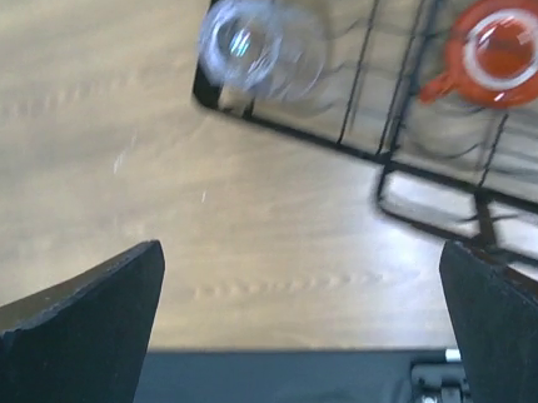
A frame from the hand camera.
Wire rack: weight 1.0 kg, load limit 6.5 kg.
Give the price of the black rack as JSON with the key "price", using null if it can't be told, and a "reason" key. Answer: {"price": null, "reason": "The price can't be told from the photo."}
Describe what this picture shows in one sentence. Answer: A blurry view from above shows a black wire rack on a wood-grain surface, holding a clear glass-like item and an orange-red cup, with two dark gripper fingers at the lower edges.
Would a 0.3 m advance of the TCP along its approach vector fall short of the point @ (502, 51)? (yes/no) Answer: no
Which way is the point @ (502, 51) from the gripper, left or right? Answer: right
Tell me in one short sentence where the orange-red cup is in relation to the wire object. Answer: The orange-red cup is in the black wire rack.
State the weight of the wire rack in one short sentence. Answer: The wire rack weighs 1.0 kg.
